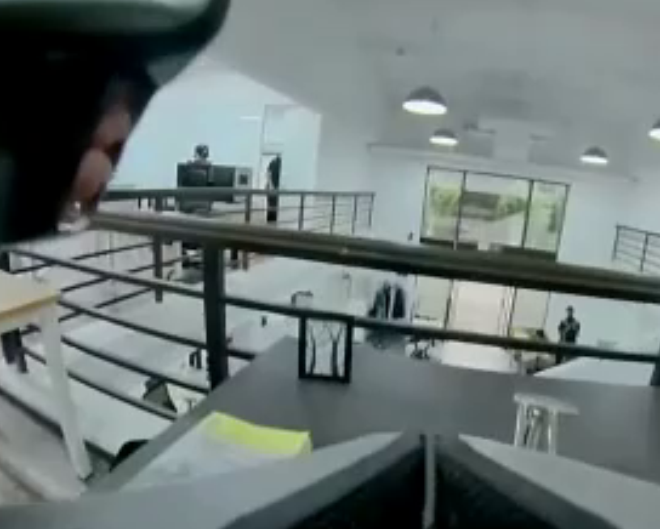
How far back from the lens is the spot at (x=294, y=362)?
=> Depth: 33.1 in.
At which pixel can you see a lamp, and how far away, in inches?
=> (x=542, y=421), 10.4 in
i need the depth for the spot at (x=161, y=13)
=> Depth: 3.3 in.
